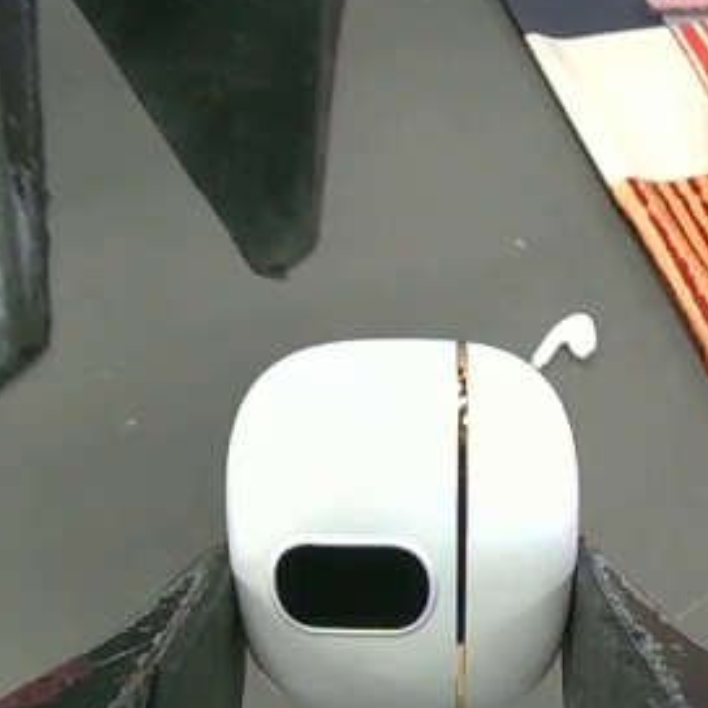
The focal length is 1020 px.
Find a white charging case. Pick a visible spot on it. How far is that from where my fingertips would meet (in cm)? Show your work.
Where the fingertips would meet: at (411, 571), depth ~ 14.9 cm
White charging case: at (404, 495), depth ~ 11.8 cm
Forward = object depth - fingertip depth = 11.8 - 14.9 = -3.1 cm
Right of the fingertips ~ 0.0 cm
Down from the fingertips ~ -1.3 cm
Straight-line distance = sqrt(forward**2 + right**2 + down**2) = sqrt((-3.1)**2 + 0.0**2 + (-1.3)**2) = 3.4 cm
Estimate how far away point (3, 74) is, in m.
0.105
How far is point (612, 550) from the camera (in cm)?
39.8
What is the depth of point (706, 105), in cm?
51.3
